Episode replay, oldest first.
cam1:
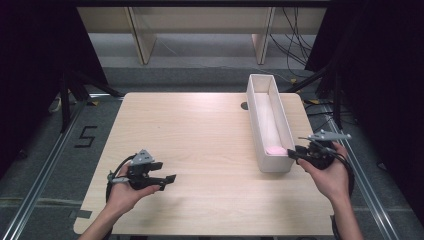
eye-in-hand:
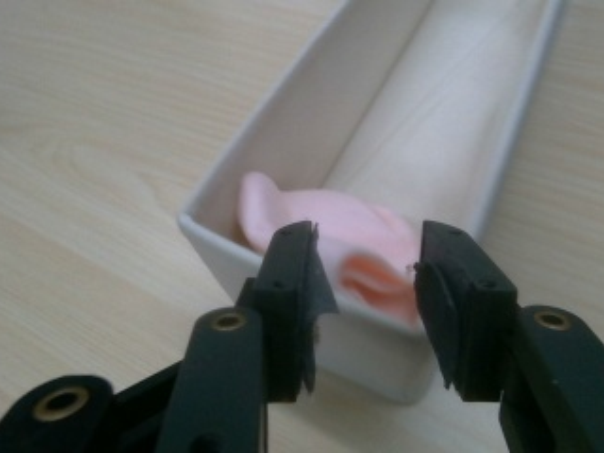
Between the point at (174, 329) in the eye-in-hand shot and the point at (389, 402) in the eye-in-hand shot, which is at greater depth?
the point at (174, 329) in the eye-in-hand shot

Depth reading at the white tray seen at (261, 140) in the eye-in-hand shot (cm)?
approx. 18.6 cm

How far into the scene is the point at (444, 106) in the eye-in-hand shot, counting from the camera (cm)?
approx. 27.7 cm

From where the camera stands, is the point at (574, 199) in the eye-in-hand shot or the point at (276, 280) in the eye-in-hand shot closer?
the point at (276, 280) in the eye-in-hand shot

